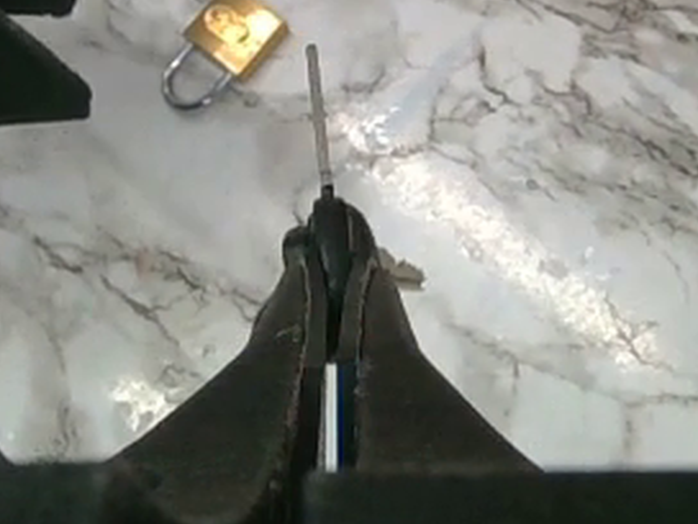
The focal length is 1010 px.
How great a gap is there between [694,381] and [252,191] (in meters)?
0.183

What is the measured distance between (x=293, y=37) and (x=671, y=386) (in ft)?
0.681

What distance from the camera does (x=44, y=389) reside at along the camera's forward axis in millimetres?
414

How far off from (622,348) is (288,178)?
0.478 feet

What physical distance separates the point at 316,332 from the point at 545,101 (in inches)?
11.05

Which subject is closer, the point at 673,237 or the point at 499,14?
the point at 673,237

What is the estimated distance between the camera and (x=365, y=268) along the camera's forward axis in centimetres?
14.3

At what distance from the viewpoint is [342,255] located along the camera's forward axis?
0.476 ft

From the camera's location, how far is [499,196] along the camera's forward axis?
0.374m

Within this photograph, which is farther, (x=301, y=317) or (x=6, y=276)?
(x=6, y=276)

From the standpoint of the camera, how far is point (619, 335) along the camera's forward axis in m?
0.346

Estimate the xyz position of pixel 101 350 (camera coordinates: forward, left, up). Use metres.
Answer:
(0.411, 0.098, -0.034)

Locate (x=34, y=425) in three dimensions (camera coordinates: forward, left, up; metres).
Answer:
(0.411, 0.124, -0.063)

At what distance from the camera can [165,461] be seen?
83 millimetres

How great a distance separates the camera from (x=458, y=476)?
35 millimetres

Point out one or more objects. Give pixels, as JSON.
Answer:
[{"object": "key", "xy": [316, 124]}]

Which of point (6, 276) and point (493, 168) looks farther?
point (6, 276)

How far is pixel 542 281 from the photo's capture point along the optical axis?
1.180 feet
